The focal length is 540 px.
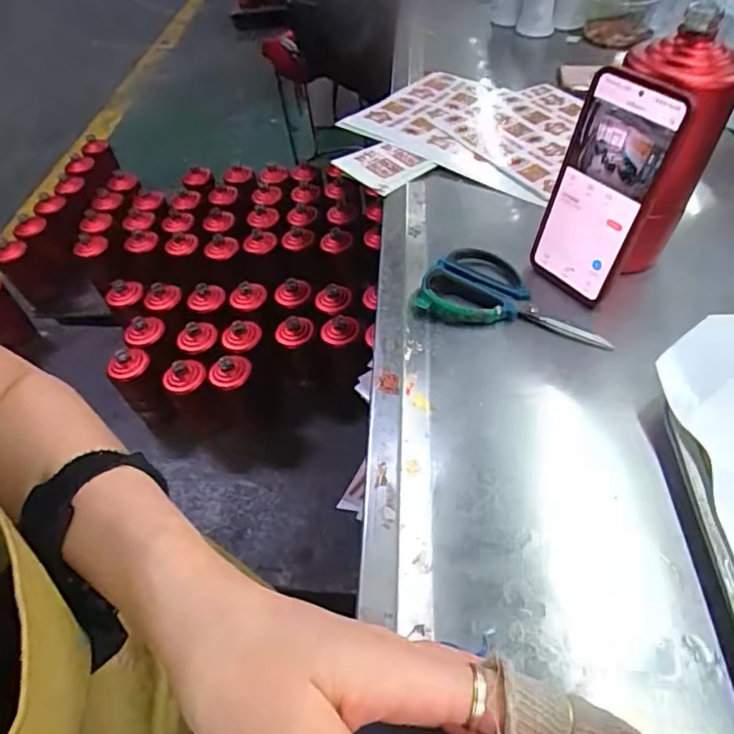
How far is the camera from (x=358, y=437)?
1.099m

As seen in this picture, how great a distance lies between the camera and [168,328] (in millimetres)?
1152

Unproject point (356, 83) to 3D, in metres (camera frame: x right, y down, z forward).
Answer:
(-0.026, -0.753, 1.470)

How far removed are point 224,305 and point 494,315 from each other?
0.807 metres

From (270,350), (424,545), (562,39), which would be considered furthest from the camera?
(270,350)

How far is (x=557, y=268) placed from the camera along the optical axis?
1.573ft

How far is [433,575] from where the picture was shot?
324 millimetres

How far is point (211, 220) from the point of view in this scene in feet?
4.447

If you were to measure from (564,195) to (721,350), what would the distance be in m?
0.177

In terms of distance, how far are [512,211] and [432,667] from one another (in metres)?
0.488

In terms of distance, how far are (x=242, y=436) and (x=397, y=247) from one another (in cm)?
73.5

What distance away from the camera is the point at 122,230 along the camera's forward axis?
135.9cm

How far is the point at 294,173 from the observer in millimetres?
1433

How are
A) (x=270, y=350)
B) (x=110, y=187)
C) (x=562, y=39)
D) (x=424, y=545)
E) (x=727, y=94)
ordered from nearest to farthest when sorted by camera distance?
(x=424, y=545), (x=727, y=94), (x=562, y=39), (x=270, y=350), (x=110, y=187)

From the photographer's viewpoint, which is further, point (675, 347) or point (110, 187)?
point (110, 187)

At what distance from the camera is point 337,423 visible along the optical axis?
43.80 inches

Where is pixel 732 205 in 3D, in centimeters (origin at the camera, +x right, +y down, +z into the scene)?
(41.4, -18.2, 60.1)

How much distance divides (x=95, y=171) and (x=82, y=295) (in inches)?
14.86

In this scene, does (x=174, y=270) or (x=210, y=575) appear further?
(x=174, y=270)

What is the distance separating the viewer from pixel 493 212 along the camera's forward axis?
57.7cm

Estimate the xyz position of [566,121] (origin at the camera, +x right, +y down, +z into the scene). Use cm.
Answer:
(25.4, -31.1, 68.6)

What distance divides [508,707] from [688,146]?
40.1cm
